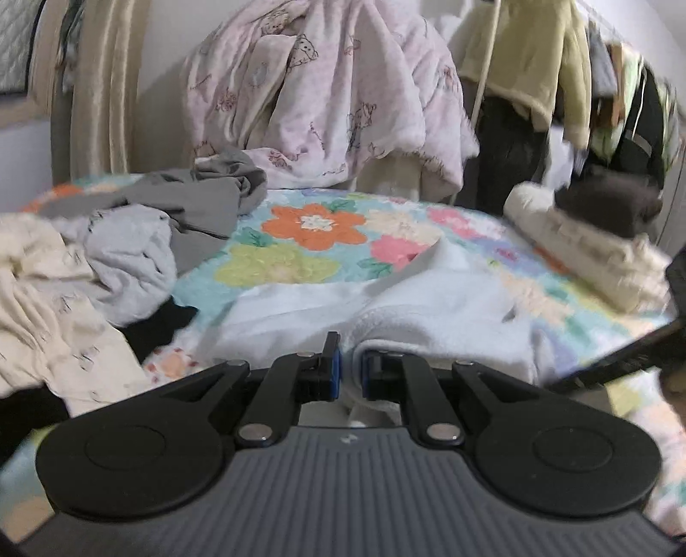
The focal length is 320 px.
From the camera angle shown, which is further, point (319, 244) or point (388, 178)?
point (388, 178)

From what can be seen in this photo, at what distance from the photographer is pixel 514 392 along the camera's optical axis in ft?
0.25

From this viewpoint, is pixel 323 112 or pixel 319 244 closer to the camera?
pixel 319 244

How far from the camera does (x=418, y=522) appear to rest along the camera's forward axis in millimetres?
38

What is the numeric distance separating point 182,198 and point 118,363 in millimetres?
297

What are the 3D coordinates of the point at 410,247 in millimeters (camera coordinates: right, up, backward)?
(103, 33, -516)

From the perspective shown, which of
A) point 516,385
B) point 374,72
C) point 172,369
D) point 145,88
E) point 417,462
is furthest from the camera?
point 145,88

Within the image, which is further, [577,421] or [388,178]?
[388,178]

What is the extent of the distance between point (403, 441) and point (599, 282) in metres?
0.66

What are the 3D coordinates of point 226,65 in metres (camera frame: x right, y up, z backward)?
(-0.335, 0.559, -0.717)

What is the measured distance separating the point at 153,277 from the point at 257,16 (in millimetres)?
849

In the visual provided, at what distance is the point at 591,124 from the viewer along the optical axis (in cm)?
99.6

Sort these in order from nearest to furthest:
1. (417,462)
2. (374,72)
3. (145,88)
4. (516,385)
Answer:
(417,462) < (516,385) < (374,72) < (145,88)

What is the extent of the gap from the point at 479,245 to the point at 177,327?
55.6 centimetres

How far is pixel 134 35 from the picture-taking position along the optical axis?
72.2 centimetres

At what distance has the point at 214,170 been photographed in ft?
1.88

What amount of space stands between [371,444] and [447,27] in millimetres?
1525

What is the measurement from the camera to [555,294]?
485mm

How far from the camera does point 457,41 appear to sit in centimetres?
108.7

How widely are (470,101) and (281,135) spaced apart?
2.583 ft

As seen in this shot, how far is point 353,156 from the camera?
0.78 m

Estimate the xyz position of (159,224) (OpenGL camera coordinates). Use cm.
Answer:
(-23.3, 5.3, -34.9)

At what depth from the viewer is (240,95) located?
73.0 cm
